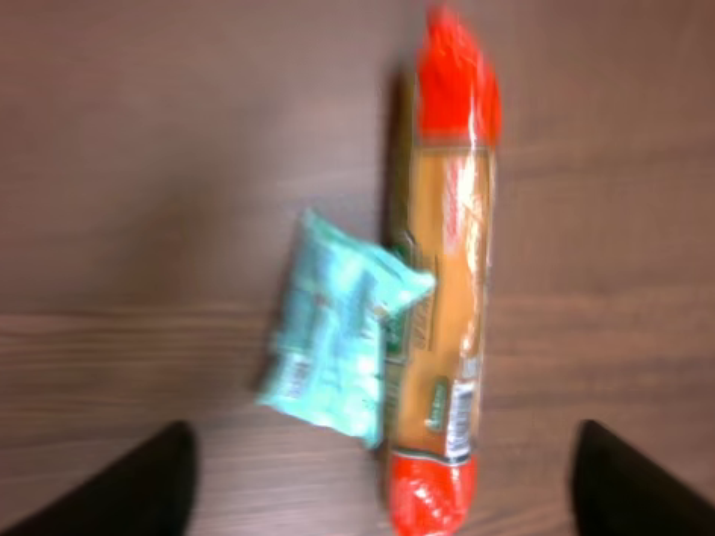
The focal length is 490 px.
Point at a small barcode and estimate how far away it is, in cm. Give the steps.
Location: (462, 392)
Edges: (457, 457), (461, 384)
Apparent span = sqrt((461 - 457)^2 + (457 - 384)^2) = 73 px
Actual span: about 4.4 cm
Distance from the camera = focal length * actual span / apparent span = 490 * 4.4 / 73 = 29.5 cm
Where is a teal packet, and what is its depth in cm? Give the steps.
Location: (355, 286)
Edges: (308, 421), (371, 244)
Apparent span = sqrt((371 - 308)^2 + (421 - 244)^2) = 188 px
Actual span: about 12.2 cm
Distance from the camera = focal length * actual span / apparent span = 490 * 12.2 / 188 = 31.8 cm
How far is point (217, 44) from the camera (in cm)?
30.5
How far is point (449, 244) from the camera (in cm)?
29.7
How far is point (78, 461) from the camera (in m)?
0.308
